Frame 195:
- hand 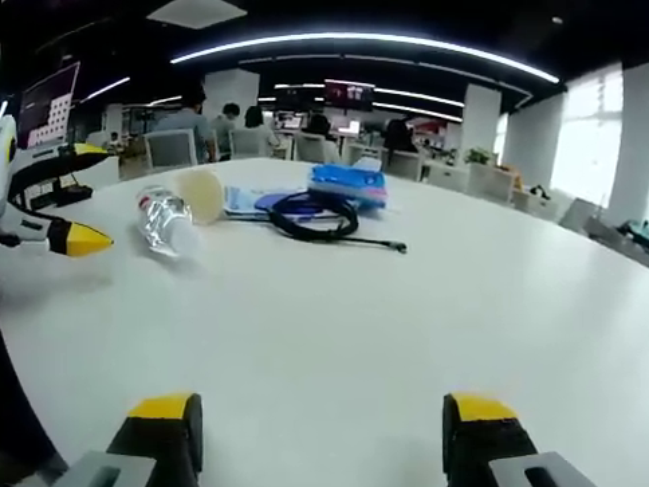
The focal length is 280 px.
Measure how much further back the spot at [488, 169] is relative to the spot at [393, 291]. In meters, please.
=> 2.492 meters
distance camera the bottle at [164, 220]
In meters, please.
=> 0.255 meters
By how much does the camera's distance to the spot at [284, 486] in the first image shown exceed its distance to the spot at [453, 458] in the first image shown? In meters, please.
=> 0.022 meters
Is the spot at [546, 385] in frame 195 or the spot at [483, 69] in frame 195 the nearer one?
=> The spot at [546, 385] in frame 195
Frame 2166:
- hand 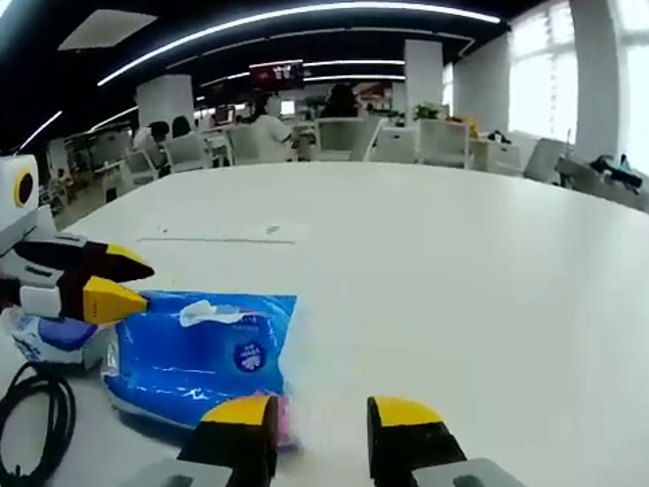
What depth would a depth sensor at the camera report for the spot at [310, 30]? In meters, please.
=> 4.286 meters
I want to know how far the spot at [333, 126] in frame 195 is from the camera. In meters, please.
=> 3.930 meters
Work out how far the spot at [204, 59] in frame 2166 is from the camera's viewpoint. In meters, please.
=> 4.582 meters
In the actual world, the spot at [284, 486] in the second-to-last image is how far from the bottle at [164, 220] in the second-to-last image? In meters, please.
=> 0.256 meters
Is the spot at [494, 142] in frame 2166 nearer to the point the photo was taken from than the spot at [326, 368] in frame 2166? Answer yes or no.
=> No
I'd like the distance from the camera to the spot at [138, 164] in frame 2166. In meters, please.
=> 2.851 meters
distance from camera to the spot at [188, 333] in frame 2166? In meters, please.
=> 0.143 meters
